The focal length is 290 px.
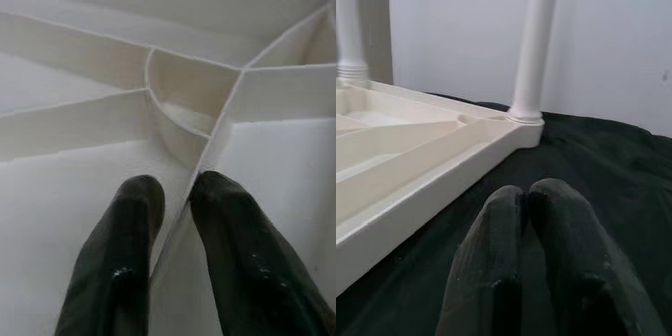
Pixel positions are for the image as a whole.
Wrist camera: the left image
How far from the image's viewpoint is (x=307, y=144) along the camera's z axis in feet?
0.407

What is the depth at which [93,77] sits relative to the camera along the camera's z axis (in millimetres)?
168

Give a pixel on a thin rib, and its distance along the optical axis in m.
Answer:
(205, 150), 0.111 m

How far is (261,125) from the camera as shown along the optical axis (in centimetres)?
13.0

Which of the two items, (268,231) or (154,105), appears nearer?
(268,231)

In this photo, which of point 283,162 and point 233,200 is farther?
point 283,162

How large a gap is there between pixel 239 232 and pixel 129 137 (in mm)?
89

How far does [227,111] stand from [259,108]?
0.014m

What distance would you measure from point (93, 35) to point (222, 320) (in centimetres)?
14.7

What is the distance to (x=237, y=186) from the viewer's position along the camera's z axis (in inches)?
3.17

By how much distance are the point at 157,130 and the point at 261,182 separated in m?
0.051

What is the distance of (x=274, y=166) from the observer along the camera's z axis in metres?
0.121

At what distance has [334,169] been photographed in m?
0.117

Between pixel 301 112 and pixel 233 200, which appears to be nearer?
pixel 233 200

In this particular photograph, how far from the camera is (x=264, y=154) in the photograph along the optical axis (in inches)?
4.87

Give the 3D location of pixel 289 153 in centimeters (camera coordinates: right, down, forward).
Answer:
(5.1, -0.6, 12.3)

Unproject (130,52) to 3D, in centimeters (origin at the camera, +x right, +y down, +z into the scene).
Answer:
(-1.9, -5.9, 14.4)

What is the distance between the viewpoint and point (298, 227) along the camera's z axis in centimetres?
10.9
